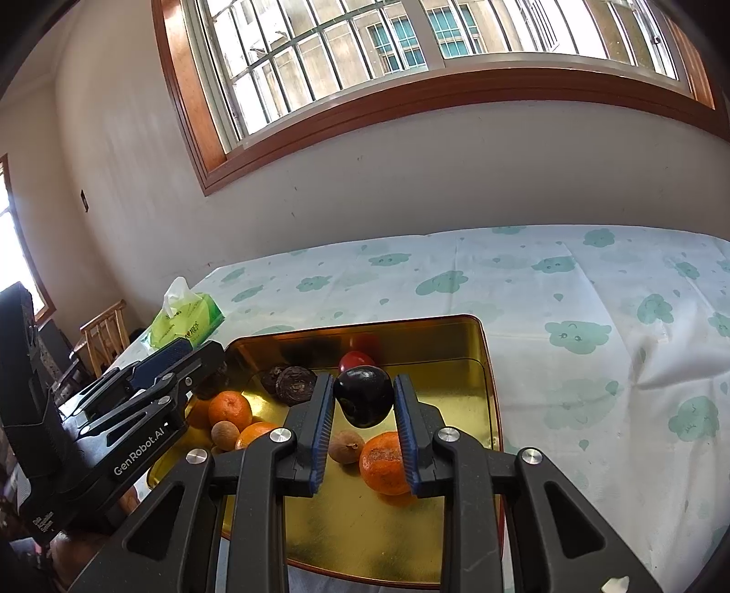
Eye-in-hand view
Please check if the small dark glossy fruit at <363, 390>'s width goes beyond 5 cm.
nope
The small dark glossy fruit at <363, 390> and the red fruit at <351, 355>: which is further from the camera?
the red fruit
